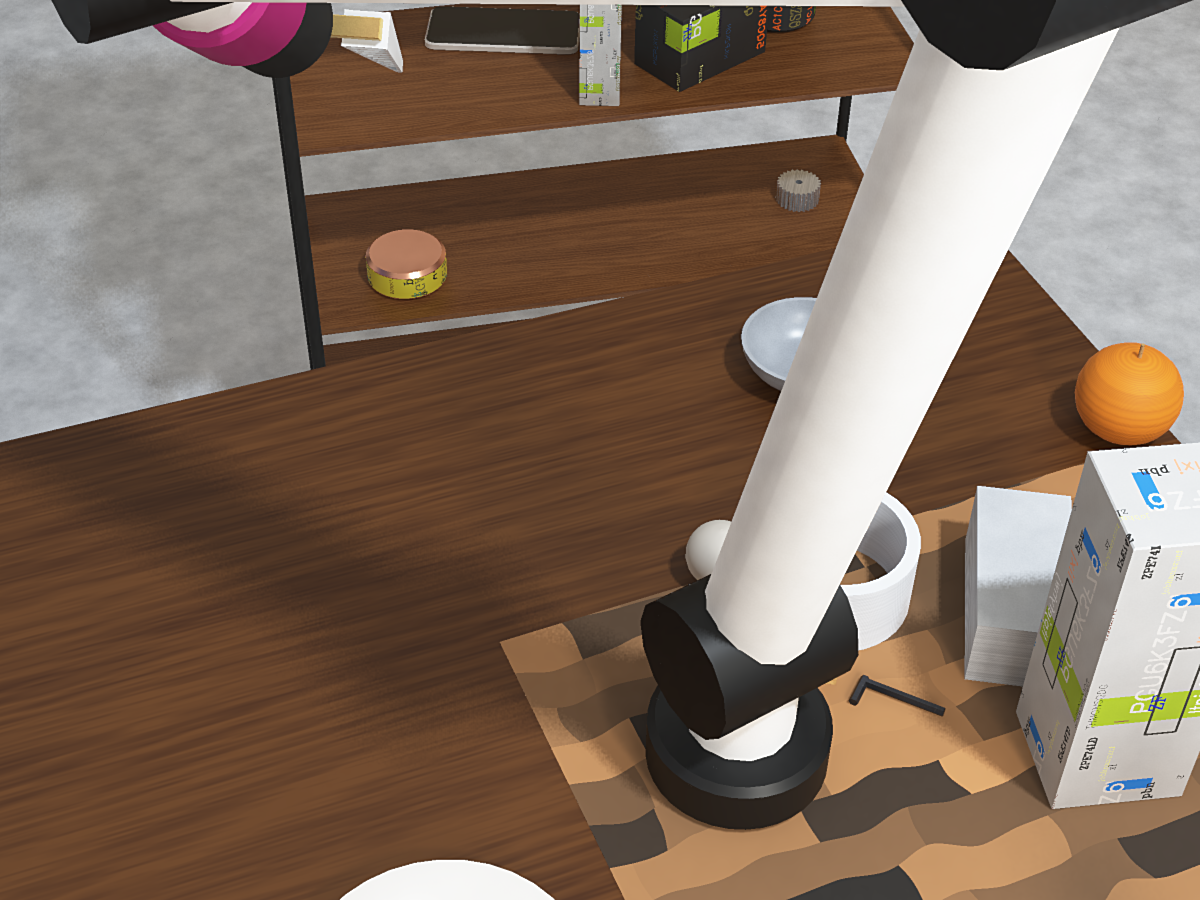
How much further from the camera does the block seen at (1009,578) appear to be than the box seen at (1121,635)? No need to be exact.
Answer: 150 mm.
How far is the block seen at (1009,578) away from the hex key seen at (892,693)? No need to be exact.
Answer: 91 mm.
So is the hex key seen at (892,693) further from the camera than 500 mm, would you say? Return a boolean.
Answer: True
